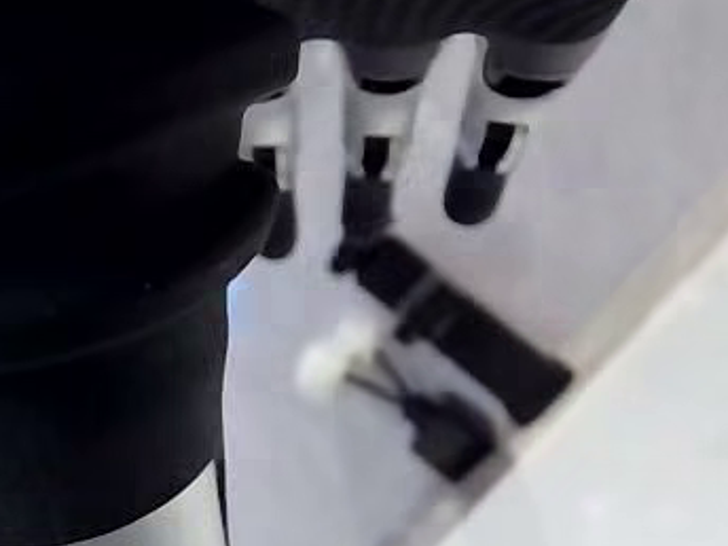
Camera distance of pixel (x=572, y=392) in centimetres? Tell me briefly. Answer: About 38.5 cm.
what is distance of pixel (x=354, y=464) to the camera
Use centimetres. Answer in a sentence. Answer: The depth is 49.6 cm.
nearer the camera? pixel (x=570, y=3) or pixel (x=693, y=301)
Answer in a sentence. Answer: That would be pixel (x=570, y=3).
nearer the camera? pixel (x=191, y=475) or pixel (x=367, y=168)
Tell me briefly. Answer: Pixel (x=191, y=475), it seems.
What's the camera depth reading for pixel (x=386, y=481) in centimetres? Answer in a sentence. Answer: It's about 49.3 cm away.
How far apart are pixel (x=354, y=464) and pixel (x=572, y=392) in real space, point to point in centimetres? Answer in a sentence. Answer: It's about 19.0 cm.
